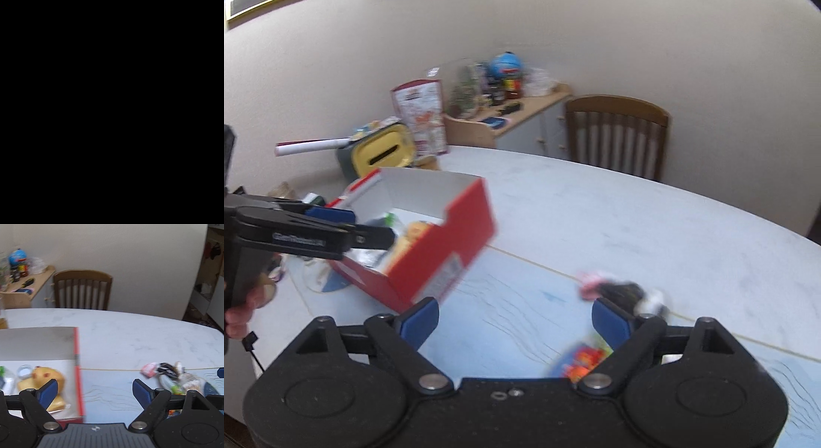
Please determine whether the wooden chair at <82, 289> is closer to the camera than the side cabinet at <16, 300>. (Y/N)
=> N.
Guess how far the red cardboard box at <60, 345> is from the lens. A rough figure will do.
=> About 35 cm.
how far the side cabinet at <16, 300> from the red cardboard box at <60, 345>
A rough figure will do.
=> About 40 cm.
Measure the straight-line distance from the wooden chair at <82, 289> to the point at <72, 412>. A rough figure will do.
=> About 103 cm.
How much farther from the camera is the point at <138, 305> than the point at <100, 255>? A rough figure will do.
=> About 31 cm.
Quick one: the point at <72, 412> or the point at <30, 373>, which is farther out from the camera?
=> The point at <30, 373>.
Please report the distance between the lens and the point at <68, 352>. A rough figure will do.
=> About 37 cm.
